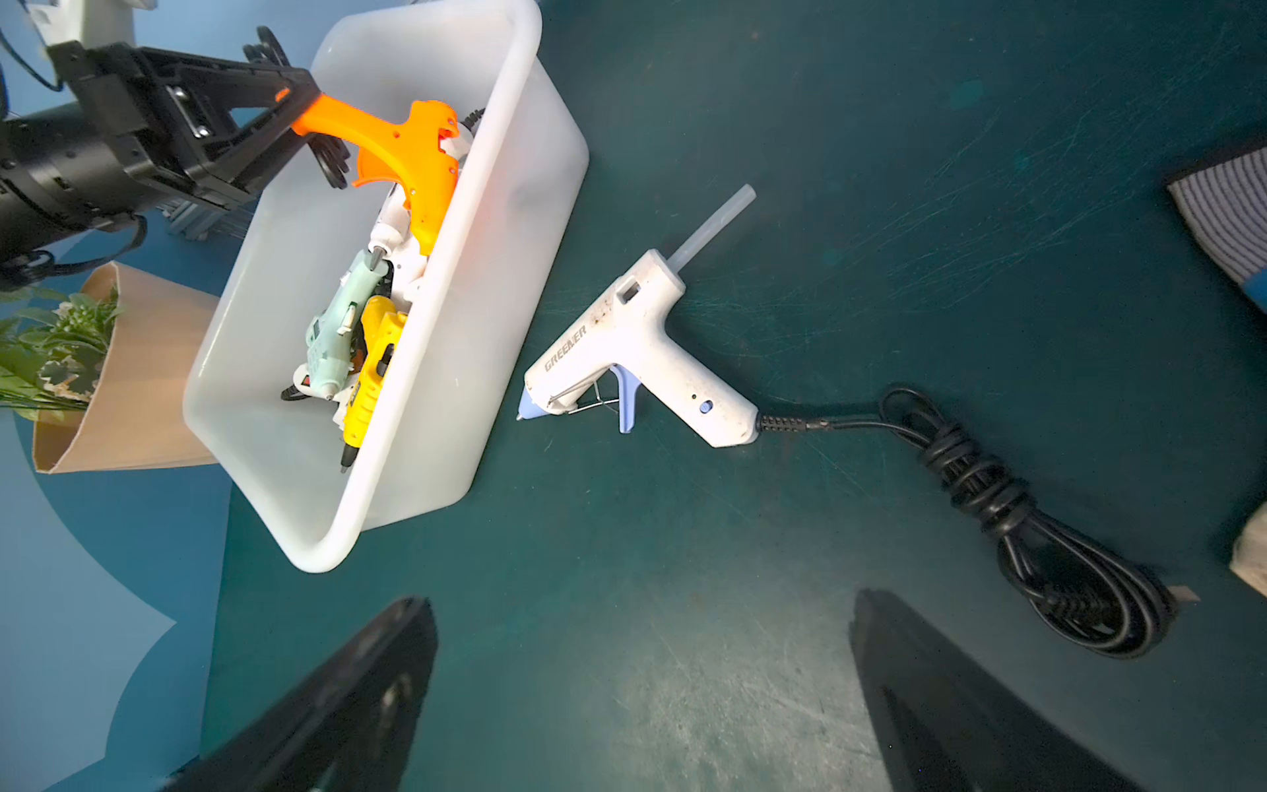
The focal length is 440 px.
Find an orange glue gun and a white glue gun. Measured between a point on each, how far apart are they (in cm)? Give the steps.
Orange glue gun: pixel (404, 156), depth ≈ 33.4 cm
White glue gun: pixel (638, 344), depth ≈ 31.3 cm
Offset across the image ≈ 22.1 cm
Depth offset = 33.4 - 31.3 = 2.1 cm
Straight-line distance = √(offset across the image² + depth offset²) = √(22.1² + 2.1²) = 22.2 cm
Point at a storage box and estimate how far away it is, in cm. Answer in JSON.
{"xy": [541, 172], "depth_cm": 35.7}
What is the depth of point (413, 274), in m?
0.44
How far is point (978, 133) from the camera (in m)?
0.27
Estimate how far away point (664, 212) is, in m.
0.36
